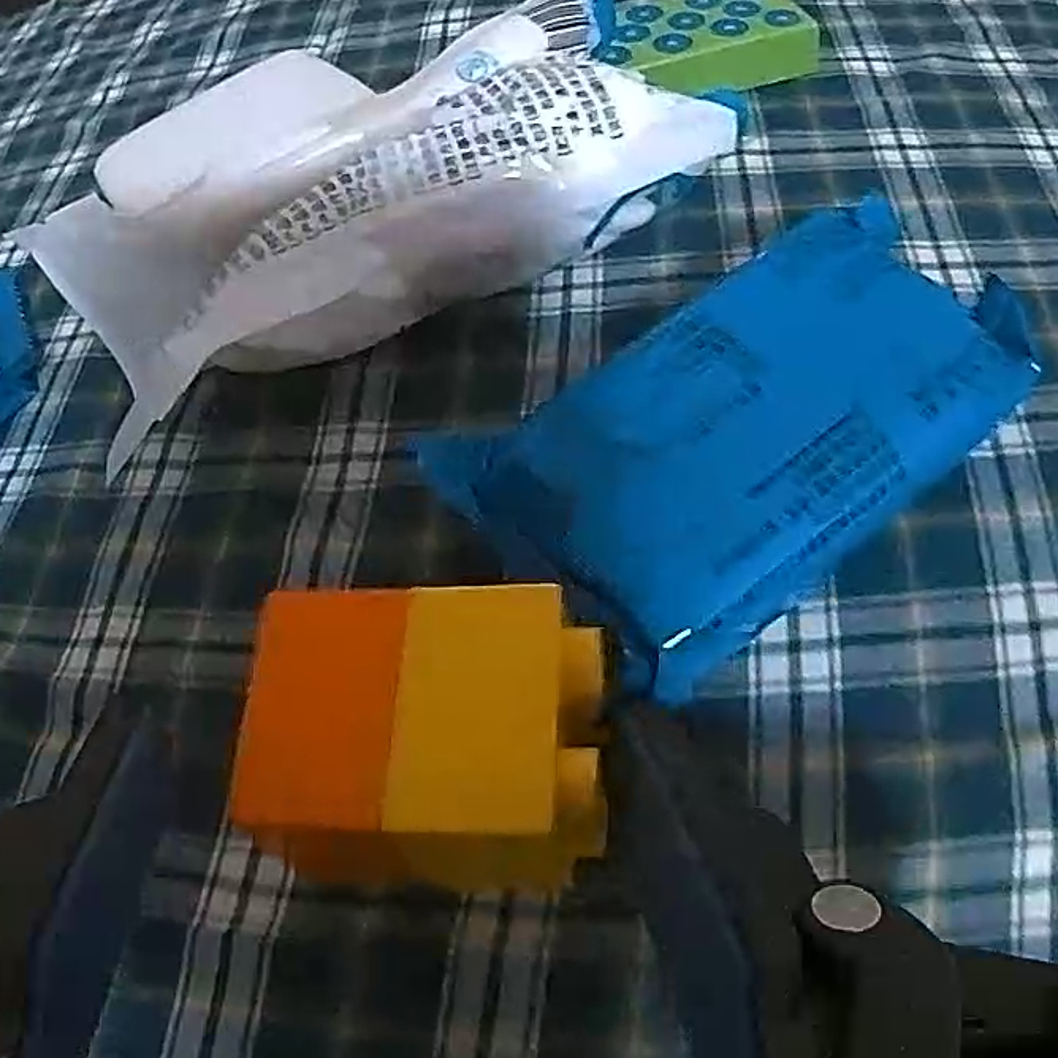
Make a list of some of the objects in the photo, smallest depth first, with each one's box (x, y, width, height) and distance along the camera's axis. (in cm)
orange yellow toy block: [230, 584, 375, 306]; 10.7 cm
blue snack package: [415, 195, 626, 508]; 12.9 cm

